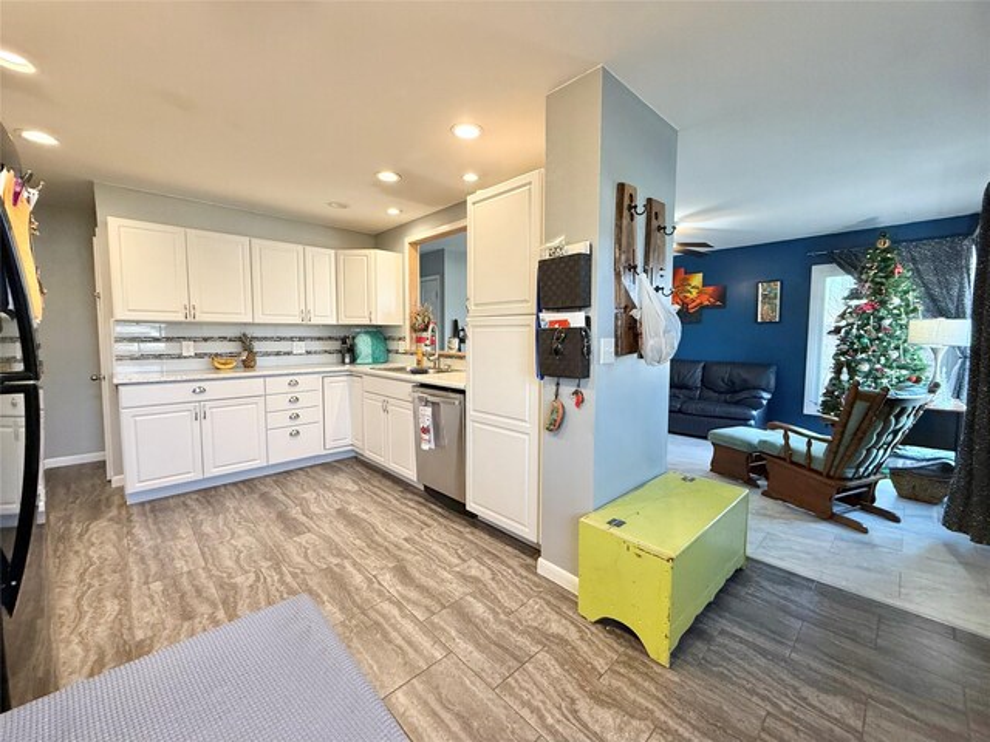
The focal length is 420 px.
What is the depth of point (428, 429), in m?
2.984
